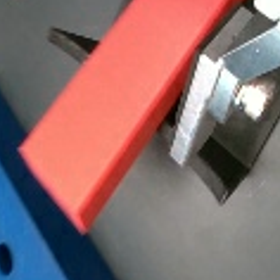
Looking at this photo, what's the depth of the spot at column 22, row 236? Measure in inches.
Close to 10 inches.
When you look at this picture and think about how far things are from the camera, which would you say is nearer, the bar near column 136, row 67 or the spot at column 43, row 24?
Pretty sure it's the bar near column 136, row 67.
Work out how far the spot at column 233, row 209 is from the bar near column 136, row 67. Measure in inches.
Estimated: 4 inches.
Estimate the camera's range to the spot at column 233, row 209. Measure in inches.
The camera is 10 inches from the spot at column 233, row 209.
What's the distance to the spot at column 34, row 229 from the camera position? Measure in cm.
Around 26 centimetres.
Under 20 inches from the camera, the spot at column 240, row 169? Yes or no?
Yes
